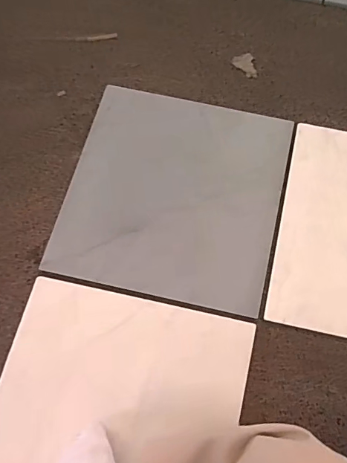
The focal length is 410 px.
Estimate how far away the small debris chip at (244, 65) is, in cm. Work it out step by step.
Opposite edges: (230, 62), (254, 62)
Physical size: about 3.9 cm
Size in pixels = 254 - 230 = 24 px
Depth = focal length * physical size / size in pixels = 410 * 3.9 / 24 = 66.6 cm
